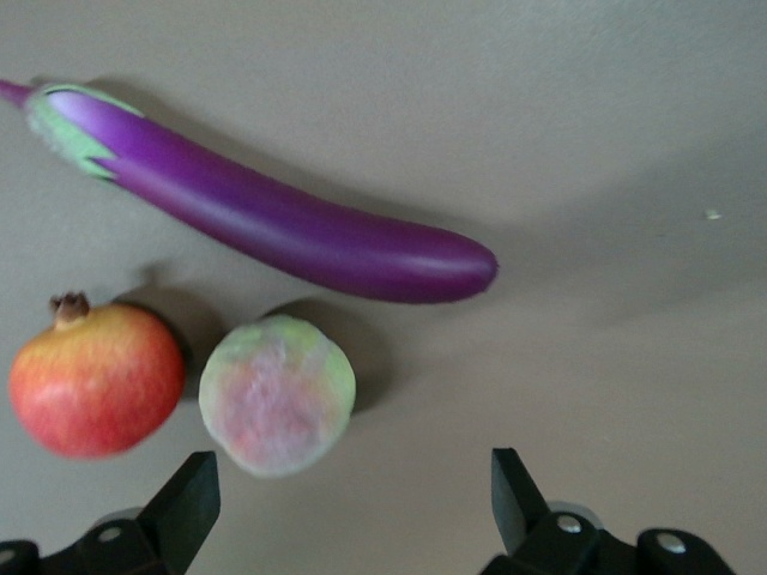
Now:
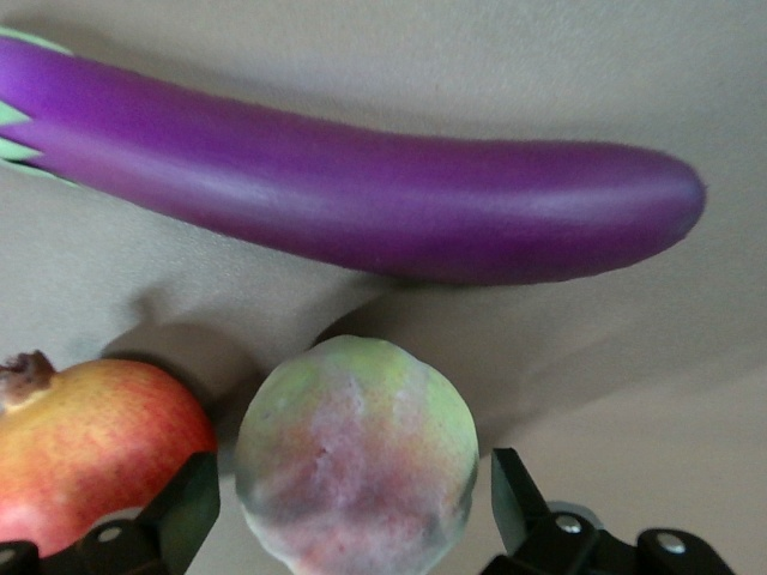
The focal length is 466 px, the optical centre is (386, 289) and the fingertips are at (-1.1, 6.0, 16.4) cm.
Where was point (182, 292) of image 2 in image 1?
[179, 269]
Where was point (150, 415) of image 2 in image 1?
[150, 345]
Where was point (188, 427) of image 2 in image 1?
[172, 357]
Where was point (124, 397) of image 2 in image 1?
[135, 331]
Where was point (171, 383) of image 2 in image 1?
[163, 328]
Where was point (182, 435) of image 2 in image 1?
[167, 362]
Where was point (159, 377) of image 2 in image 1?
[156, 323]
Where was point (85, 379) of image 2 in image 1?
[110, 316]
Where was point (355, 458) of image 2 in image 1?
[274, 386]
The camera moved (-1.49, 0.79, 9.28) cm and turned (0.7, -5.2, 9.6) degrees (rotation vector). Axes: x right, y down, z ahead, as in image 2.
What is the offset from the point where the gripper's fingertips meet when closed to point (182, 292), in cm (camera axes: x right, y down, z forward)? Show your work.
In image 1: (179, 269)
Lens distortion: small
Without the rotation = (179, 269) rotated by (-0.7, 5.2, -9.6) degrees = (228, 305)
Parallax in x = 228 - 182 = 46 px
Pixels from centre = 228 - 386 = -158 px
Depth = (focal length * move right - pixels from centre * move ahead) / parallax = (466 * (-1.49) - (-158) * 9.28) / 46 = (-694.34 - (-1466.24)) / 46 = 771.9 / 46 = 16.8 cm
Right of the camera = (x - centre x) * depth / focal length = (182 - 386) * 16.8 / 466 = -7.4 cm
Down from the camera = (y - centre y) * depth / focal length = (292 - 289) * 16.8 / 466 = 0.1 cm
Offset = (right, down, depth) - fingertips = (-7.4, 0.1, 16.8) - (-1.1, 6.0, 16.4) = (-6.3, -5.9, 0.4) cm
Between the fingers? no
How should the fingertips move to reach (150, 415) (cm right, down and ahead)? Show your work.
In image 1: (150, 345)
Lens distortion: small
Without the rotation = (150, 345) rotated by (-0.7, 5.2, -9.6) degrees = (213, 382)
Parallax in x = 213 - 150 = 63 px
Pixels from centre = 213 - 386 = -173 px
Depth = (focal length * move right - pixels from centre * move ahead) / parallax = (466 * (-1.49) - (-173) * 9.28) / 63 = (-694.34 - (-1605.44)) / 63 = 911.1 / 63 = 14.5 cm
Right of the camera = (x - centre x) * depth / focal length = (150 - 386) * 14.5 / 466 = -7.3 cm
Down from the camera = (y - centre y) * depth / focal length = (415 - 289) * 14.5 / 466 = 3.9 cm
Offset = (right, down, depth) - fingertips = (-7.3, 3.9, 14.5) - (-1.1, 6.0, 16.4) = (-6.2, -2.1, -1.9) cm
Between the fingers? no
